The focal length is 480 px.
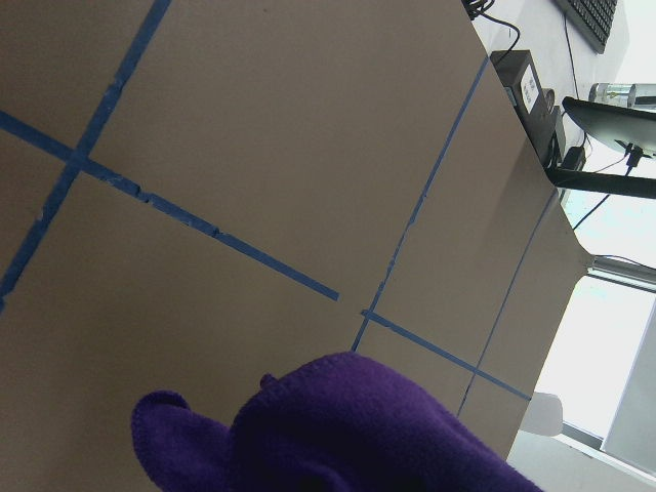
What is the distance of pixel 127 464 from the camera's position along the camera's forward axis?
41.3cm

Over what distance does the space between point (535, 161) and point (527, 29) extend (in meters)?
0.28

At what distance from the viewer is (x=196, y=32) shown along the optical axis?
0.37 m

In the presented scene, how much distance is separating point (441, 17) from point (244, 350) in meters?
0.45

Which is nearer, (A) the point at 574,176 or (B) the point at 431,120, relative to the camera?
(B) the point at 431,120

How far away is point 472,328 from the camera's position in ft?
2.79

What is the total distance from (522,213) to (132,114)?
0.74m

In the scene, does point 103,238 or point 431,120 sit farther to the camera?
point 431,120

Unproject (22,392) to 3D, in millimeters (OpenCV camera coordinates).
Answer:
(-218, 102, 338)

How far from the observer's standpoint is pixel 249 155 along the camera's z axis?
1.403 feet

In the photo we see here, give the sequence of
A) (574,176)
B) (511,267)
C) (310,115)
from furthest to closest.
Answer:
(574,176) → (511,267) → (310,115)

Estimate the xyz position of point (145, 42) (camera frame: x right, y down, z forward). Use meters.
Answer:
(-0.132, -0.148, 0.341)

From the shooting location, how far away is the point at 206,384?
1.493 feet

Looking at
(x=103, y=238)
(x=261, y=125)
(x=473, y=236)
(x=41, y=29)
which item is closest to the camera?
(x=41, y=29)

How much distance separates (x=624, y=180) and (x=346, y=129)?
0.74 metres

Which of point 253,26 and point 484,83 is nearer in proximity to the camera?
point 253,26

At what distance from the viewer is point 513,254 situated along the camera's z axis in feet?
2.97

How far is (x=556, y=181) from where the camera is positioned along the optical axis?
3.451 feet

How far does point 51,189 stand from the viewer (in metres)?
0.32

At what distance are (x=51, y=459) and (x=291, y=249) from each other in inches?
10.63

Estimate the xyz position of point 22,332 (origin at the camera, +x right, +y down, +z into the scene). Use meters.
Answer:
(-0.212, 0.058, 0.328)

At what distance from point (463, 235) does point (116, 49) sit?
56.3cm

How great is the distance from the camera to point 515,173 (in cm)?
82.6
